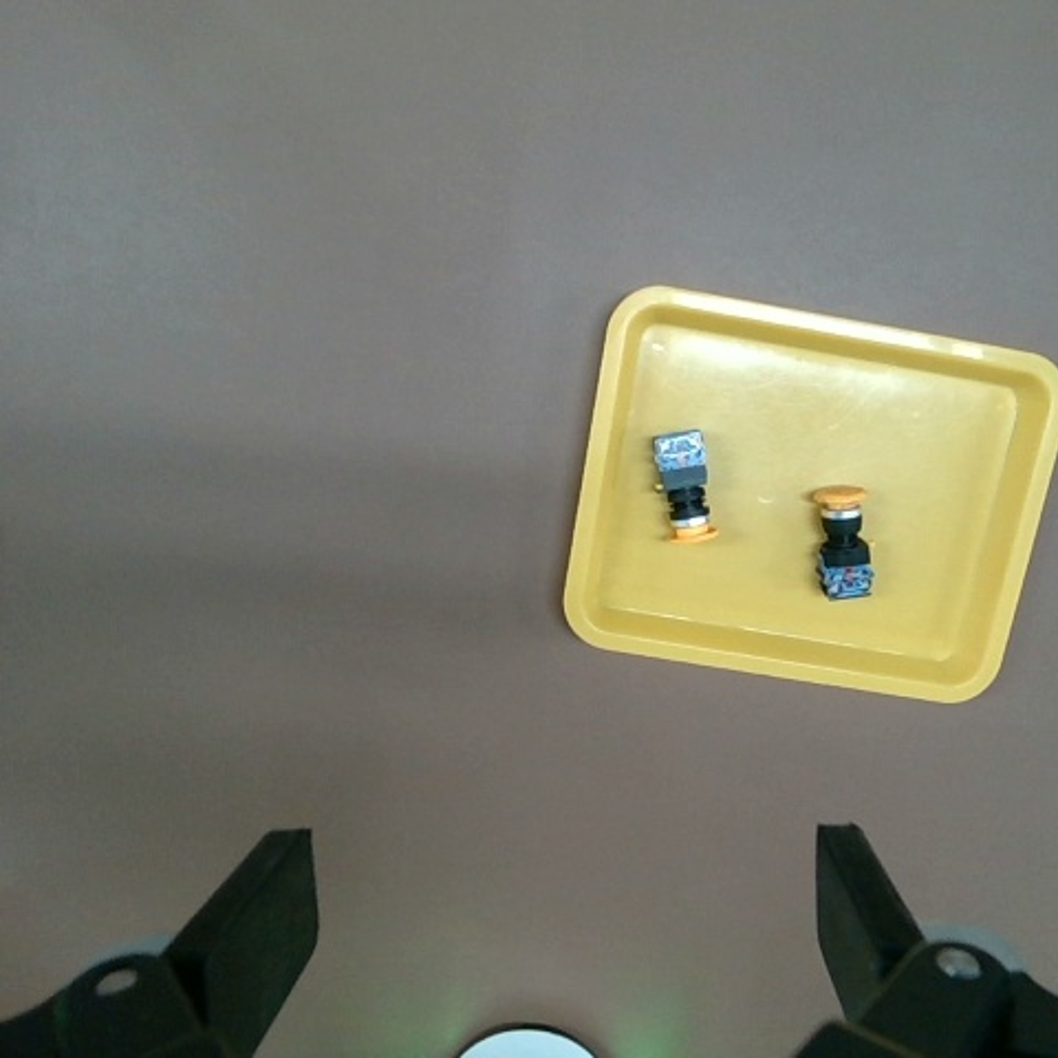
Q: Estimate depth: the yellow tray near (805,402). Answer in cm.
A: about 62.8 centimeters
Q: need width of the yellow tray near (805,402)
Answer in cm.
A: about 33.0 centimeters
